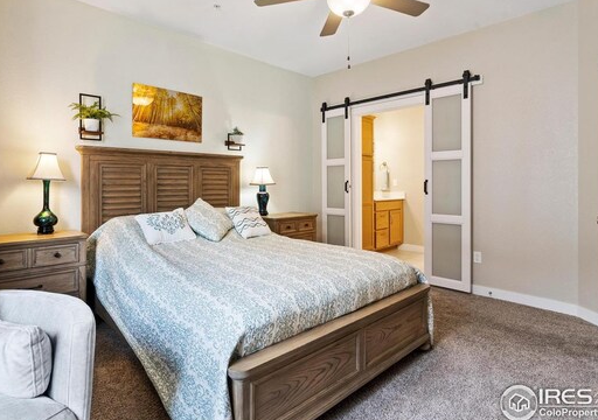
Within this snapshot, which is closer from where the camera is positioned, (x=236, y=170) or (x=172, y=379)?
(x=172, y=379)

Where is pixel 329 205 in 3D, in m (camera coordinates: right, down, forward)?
(0.44, -0.07, 5.11)

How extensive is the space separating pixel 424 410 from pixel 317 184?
145 inches

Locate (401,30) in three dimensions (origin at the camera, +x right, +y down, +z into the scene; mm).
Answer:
(1065, -1898, 3643)

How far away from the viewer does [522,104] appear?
347cm

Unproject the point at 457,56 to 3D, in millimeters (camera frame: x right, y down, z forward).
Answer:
(1711, -1684, 3835)

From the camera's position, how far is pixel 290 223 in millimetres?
4279

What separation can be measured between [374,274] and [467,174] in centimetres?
223

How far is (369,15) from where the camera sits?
3.29 m

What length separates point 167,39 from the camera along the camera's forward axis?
345cm

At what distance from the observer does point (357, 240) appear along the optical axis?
4.90 metres

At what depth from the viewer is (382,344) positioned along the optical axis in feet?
6.96

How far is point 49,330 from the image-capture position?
122 cm

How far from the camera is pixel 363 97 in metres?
4.62

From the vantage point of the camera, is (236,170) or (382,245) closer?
(236,170)

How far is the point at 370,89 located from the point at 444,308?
110 inches

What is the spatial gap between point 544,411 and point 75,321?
2290mm

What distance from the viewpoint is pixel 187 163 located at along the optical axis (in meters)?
3.62

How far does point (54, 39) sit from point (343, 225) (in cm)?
392

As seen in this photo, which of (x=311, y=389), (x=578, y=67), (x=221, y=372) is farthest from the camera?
(x=578, y=67)

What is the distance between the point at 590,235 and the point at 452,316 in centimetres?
134

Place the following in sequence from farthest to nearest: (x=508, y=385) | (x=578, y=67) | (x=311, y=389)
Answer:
(x=578, y=67) → (x=508, y=385) → (x=311, y=389)

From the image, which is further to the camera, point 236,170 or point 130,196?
point 236,170
